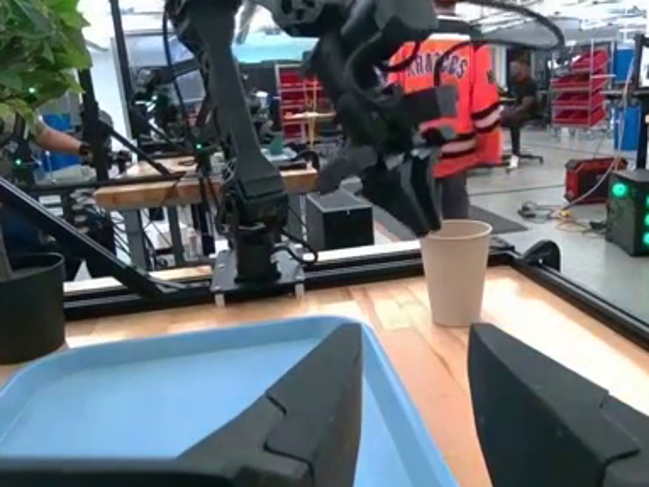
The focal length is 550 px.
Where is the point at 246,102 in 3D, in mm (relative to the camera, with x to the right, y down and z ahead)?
(-99, -181, 722)

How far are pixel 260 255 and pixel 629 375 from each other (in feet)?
1.575

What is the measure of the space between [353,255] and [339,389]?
77.3 centimetres

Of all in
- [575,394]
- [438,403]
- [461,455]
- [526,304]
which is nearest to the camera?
[575,394]

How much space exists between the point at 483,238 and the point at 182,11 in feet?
1.560

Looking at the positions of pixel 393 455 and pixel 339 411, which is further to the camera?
pixel 393 455

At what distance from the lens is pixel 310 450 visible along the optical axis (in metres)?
0.062

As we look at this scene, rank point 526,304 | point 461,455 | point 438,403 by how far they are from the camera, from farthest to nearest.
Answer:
point 526,304 → point 438,403 → point 461,455

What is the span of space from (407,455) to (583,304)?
358mm

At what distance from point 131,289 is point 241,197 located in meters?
0.212

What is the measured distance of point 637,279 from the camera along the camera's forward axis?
9.889 feet

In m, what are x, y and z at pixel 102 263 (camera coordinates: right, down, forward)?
(-0.299, 0.028, 0.758)

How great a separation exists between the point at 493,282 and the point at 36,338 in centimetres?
58.1

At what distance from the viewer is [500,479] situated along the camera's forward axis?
0.084 meters

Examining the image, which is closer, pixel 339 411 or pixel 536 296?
pixel 339 411

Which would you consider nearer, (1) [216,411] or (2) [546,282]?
(1) [216,411]

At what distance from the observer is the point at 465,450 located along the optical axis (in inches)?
15.59

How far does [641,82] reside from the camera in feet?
11.822

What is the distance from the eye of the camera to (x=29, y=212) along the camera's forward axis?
718mm

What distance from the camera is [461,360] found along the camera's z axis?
534mm

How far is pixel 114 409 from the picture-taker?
0.508 m

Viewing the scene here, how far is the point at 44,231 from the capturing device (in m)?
0.736

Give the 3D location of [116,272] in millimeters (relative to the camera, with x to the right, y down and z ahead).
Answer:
(-282, 40, 761)
